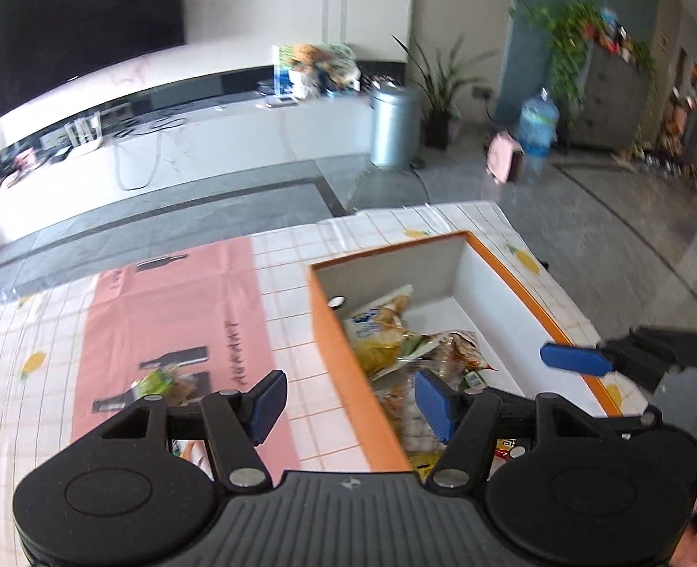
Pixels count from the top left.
Question: Can you tell if pixel <350, 452> is closer to the camera than pixel <83, 166>?
Options: No | Yes
Answer: Yes

Question: Can you measure pixel <477, 405> to pixel <564, 103>?
Options: 2.790 m | 10.578 m | 6.784 m | 4.351 m
Answer: 2.790 m

Question: Let me know how far beyond pixel <123, 65> pixel <564, 103> sits along the viewing direction.
Options: 0.264 m | 0.443 m | 0.743 m
Answer: 0.743 m

Question: how far away is pixel <316, 73> from the camera in this shot
Options: 2.800 m | 1.548 m
Answer: 1.548 m

